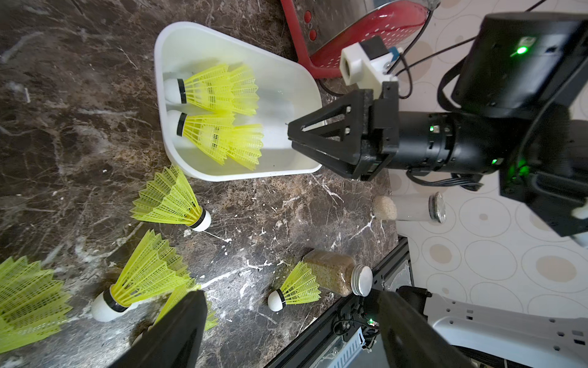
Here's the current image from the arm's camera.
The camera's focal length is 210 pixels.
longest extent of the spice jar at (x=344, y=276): 5 inches
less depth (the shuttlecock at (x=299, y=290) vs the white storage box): the white storage box
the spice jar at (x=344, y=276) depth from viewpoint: 13 inches
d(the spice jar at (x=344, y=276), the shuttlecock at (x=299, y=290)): 3 inches
